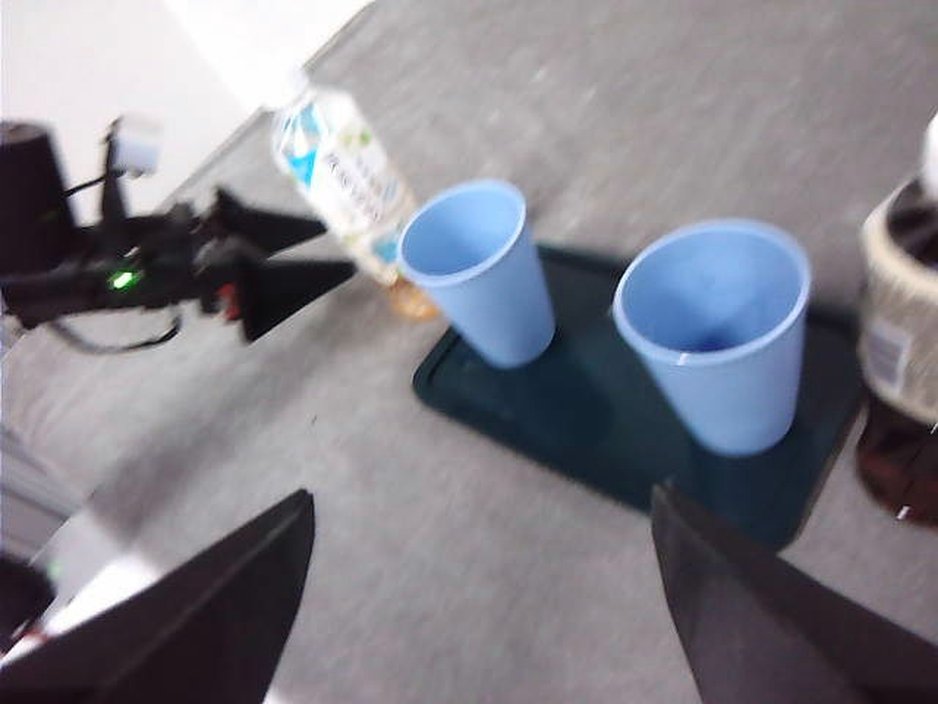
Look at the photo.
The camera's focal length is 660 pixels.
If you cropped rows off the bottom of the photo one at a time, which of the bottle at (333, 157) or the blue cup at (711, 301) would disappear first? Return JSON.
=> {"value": "the blue cup"}
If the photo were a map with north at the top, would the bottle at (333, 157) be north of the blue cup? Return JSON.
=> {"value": "yes"}
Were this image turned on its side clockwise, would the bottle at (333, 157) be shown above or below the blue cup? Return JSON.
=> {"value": "above"}
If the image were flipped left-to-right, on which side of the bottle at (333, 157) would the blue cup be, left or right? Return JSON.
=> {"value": "left"}
